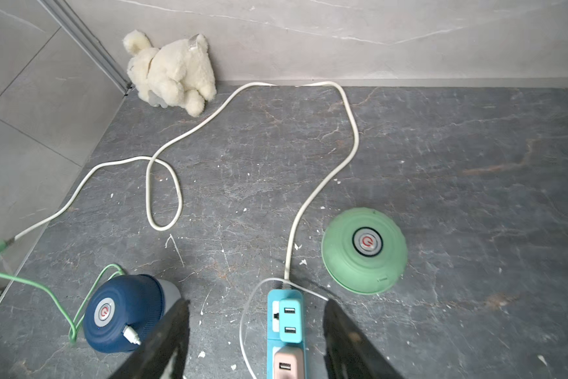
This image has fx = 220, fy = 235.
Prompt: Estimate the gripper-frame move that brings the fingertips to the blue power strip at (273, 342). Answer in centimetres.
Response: 1.8 centimetres right, 20.8 centimetres down, 10.4 centimetres forward

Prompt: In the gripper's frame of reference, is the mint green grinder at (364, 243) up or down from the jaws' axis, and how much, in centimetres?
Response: 6.5 centimetres down

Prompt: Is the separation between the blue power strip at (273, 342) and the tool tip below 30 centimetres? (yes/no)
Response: yes

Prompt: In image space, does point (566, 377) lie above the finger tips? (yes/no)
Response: no

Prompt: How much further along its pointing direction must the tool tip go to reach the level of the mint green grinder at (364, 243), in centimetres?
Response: 11.5 centimetres

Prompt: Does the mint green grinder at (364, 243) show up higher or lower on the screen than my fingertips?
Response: higher

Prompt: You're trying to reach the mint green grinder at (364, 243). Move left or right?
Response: right

